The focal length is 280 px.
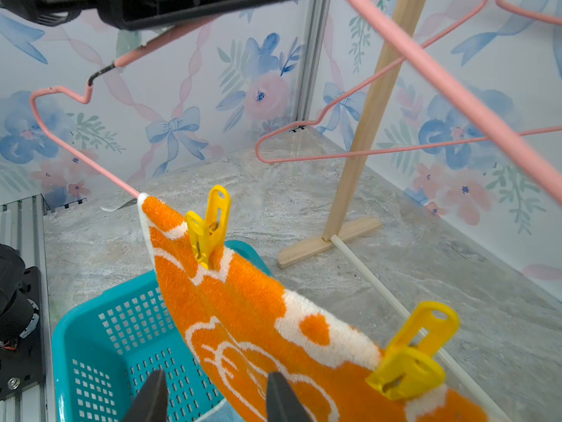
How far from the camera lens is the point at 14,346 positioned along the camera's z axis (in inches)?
13.08

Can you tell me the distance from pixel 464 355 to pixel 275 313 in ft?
1.383

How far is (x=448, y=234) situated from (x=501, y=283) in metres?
0.106

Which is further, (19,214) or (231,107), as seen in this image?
(231,107)

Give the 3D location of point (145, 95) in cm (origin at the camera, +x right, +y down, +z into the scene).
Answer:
(-30.2, -24.0, 59.3)

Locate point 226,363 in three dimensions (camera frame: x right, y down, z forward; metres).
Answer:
(-0.045, 0.113, 0.218)

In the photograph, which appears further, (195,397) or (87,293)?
(87,293)

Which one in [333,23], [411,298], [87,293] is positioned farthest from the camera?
[333,23]

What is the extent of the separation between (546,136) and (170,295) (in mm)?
576

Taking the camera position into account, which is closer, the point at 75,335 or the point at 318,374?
the point at 318,374

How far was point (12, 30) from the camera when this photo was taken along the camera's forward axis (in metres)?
0.399

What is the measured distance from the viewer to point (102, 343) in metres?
0.326

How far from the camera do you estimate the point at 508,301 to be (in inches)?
20.72

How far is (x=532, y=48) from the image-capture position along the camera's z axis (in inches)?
19.39

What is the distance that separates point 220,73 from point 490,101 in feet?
1.693

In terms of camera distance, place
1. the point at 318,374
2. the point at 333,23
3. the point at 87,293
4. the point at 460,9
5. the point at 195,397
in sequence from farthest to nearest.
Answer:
the point at 333,23 → the point at 460,9 → the point at 87,293 → the point at 195,397 → the point at 318,374

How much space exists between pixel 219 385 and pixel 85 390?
0.547 ft

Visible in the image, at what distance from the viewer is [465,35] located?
54.5 centimetres

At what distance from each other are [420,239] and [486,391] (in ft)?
0.793

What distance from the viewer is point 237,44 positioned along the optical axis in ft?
2.189

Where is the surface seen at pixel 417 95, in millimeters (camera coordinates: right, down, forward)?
(256, -210, 631)

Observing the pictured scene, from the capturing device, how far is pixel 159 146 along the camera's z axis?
68.1 centimetres

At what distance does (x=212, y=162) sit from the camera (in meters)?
0.708
